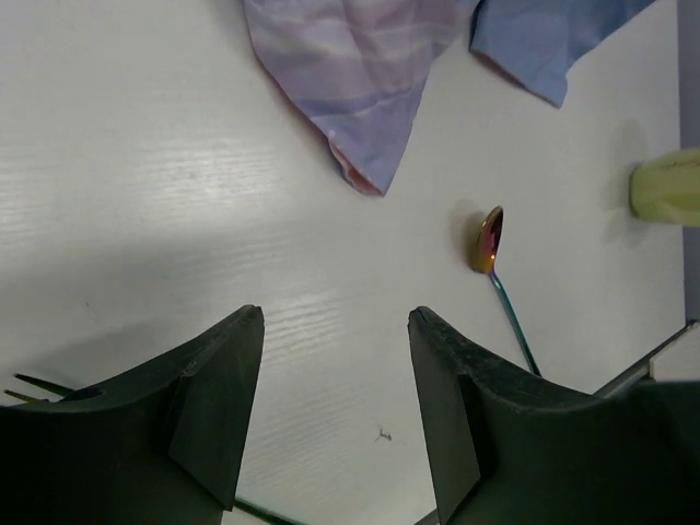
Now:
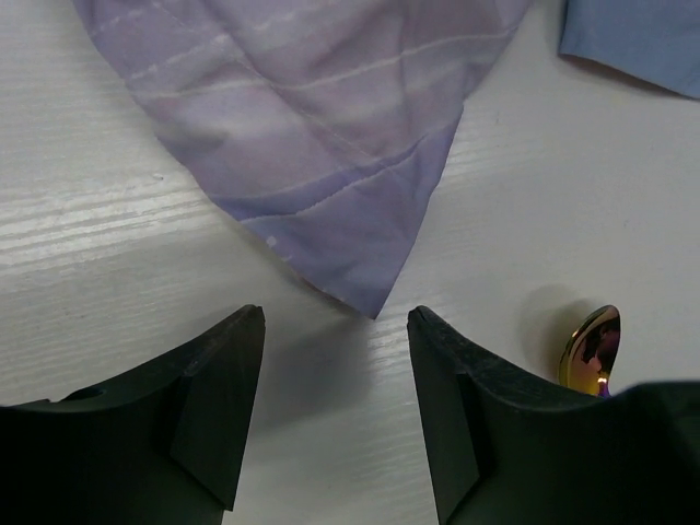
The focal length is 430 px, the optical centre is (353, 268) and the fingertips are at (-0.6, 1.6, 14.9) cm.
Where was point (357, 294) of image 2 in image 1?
[378, 176]
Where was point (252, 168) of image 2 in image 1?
[333, 79]
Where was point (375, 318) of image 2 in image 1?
[383, 198]
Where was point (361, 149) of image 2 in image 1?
[388, 79]
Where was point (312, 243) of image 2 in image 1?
[358, 136]
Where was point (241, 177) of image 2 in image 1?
[325, 84]
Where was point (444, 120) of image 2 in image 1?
[423, 74]
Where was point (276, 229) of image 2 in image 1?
[335, 125]
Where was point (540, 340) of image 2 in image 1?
[461, 234]
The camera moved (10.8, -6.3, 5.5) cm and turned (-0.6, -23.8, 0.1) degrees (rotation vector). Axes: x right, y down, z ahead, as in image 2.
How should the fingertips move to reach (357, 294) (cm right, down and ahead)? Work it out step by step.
Match in image 1: (378, 176)
Lens distortion: small
Corrected for the turn = (378, 176) rotated by (0.6, 23.8, -0.1) degrees = (573, 159)
Disparity in x = 573 - 357 = 216 px
Pixels from centre = 573 - 353 = 220 px
Depth = (focal length × move right - pixels from centre × move ahead) / disparity = (430 × 10.8 - 220 × 5.5) / 216 = (4644 - 1210) / 216 = 3434 / 216 = 15.9 cm
Right of the camera = (x - centre x) × depth / focal length = (357 - 353) × 15.9 / 430 = 0.1 cm
Down from the camera = (y - centre y) × depth / focal length = (294 - 268) × 15.9 / 430 = 1.0 cm
Offset = (right, down, depth) - fingertips = (0.1, 1.0, 15.9) - (-0.6, 1.6, 14.9) = (0.7, -0.6, 1.0) cm
Between the fingers? maybe
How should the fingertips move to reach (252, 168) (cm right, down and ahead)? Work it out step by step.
Match in image 1: (333, 79)
Lens distortion: small
Corrected for the turn = (333, 79) rotated by (0.6, 23.8, -0.1) degrees = (519, 60)
Disparity in x = 519 - 252 = 267 px
Pixels from centre = 519 - 353 = 166 px
Depth = (focal length × move right - pixels from centre × move ahead) / disparity = (430 × 10.8 - 166 × 5.5) / 267 = (4644 - 913) / 267 = 3731 / 267 = 14.0 cm
Right of the camera = (x - centre x) × depth / focal length = (252 - 353) × 14.0 / 430 = -3.3 cm
Down from the camera = (y - centre y) × depth / focal length = (168 - 268) × 14.0 / 430 = -3.3 cm
Offset = (right, down, depth) - fingertips = (-3.3, -3.3, 14.0) - (-0.6, 1.6, 14.9) = (-2.7, -4.9, -0.9) cm
Between the fingers? no
